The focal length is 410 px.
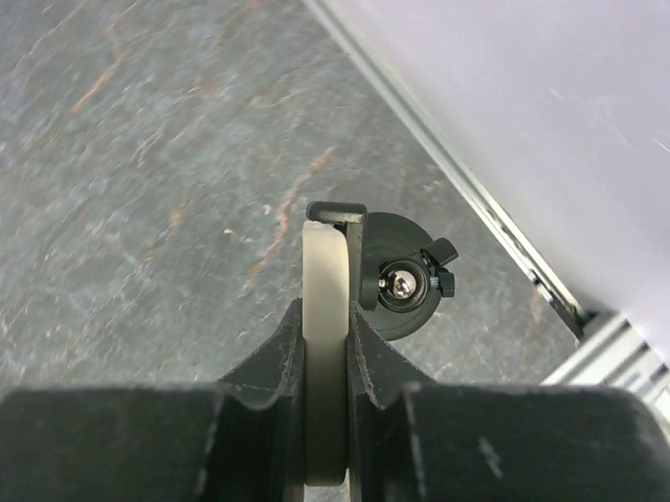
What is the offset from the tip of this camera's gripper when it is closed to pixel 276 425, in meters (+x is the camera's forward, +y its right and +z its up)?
(-0.093, -0.006, -0.003)

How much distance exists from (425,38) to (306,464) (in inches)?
17.18

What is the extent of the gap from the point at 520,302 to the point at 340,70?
12.98 inches

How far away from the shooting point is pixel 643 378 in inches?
16.96

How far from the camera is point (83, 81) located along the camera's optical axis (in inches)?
17.71

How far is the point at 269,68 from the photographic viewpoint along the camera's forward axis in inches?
18.39

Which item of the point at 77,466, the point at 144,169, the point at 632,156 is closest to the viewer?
the point at 77,466

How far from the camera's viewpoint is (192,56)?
0.463 metres

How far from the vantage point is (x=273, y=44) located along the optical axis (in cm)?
47.3

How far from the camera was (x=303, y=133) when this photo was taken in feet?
1.496

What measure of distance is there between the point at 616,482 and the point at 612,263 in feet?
1.485

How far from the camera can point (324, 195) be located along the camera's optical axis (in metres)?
0.445

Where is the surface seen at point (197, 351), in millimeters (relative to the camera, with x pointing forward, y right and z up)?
(408, -136, -100)

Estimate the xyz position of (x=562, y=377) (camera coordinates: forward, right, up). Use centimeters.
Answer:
(42.7, 24.2, -13.2)

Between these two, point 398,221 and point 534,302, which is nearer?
point 398,221

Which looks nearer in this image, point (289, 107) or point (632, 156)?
point (632, 156)

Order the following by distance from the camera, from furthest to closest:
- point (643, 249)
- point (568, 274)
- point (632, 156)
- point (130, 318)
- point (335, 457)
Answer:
point (568, 274), point (130, 318), point (643, 249), point (632, 156), point (335, 457)

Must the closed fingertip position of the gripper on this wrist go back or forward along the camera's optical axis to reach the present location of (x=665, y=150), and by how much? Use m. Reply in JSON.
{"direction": "forward", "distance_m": 0.140}

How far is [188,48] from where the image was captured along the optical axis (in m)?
0.465

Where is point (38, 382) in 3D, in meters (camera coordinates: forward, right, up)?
(0.394, -0.287, -0.127)

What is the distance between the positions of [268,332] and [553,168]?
322 millimetres

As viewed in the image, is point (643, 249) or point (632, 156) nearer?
point (632, 156)

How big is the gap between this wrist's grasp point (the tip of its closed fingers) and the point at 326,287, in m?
0.047

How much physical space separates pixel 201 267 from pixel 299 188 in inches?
5.22

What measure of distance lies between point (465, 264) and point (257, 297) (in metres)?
0.225

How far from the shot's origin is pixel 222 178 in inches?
17.36

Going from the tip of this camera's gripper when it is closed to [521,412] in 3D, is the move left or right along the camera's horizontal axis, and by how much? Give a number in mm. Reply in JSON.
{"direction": "right", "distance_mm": 17}
